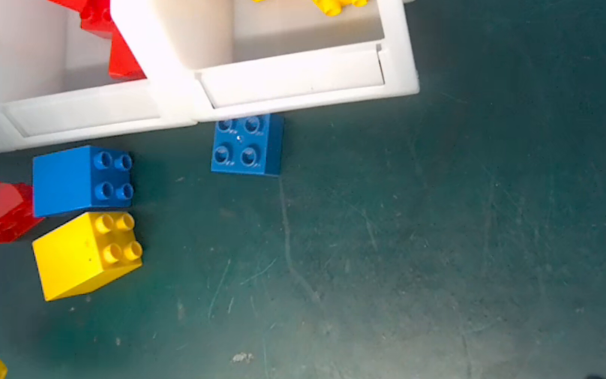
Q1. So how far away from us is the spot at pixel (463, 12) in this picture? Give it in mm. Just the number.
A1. 253

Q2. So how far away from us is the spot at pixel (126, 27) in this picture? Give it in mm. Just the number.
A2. 240

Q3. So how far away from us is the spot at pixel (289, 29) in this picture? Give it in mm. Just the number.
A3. 287

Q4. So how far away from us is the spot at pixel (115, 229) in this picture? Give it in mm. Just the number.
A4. 302

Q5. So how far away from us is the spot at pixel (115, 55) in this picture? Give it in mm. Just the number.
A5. 293

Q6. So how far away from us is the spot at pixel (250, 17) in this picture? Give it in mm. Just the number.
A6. 296

